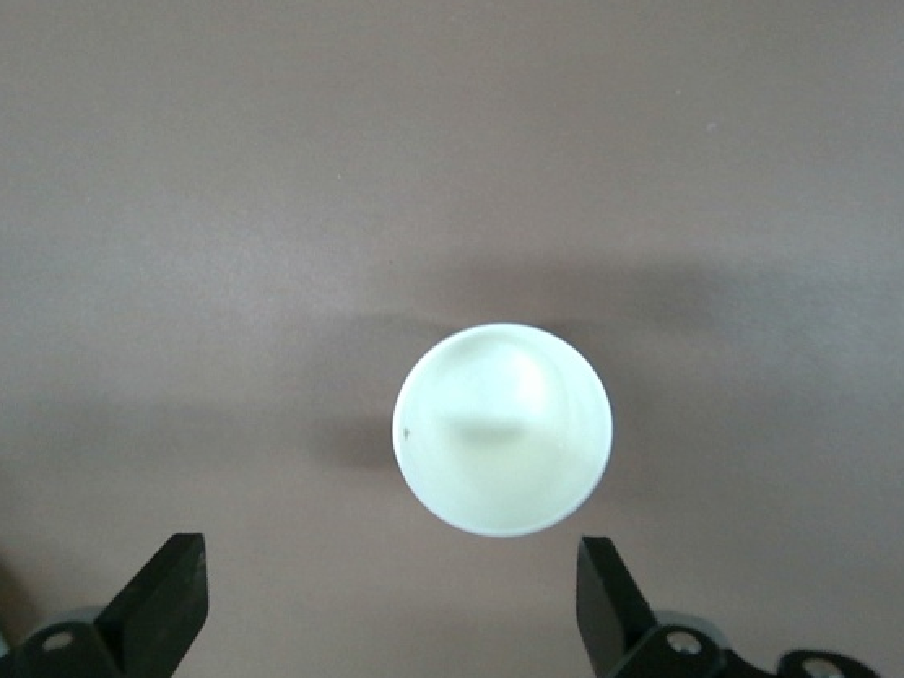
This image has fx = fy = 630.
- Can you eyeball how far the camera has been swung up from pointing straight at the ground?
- Approx. 4 deg.
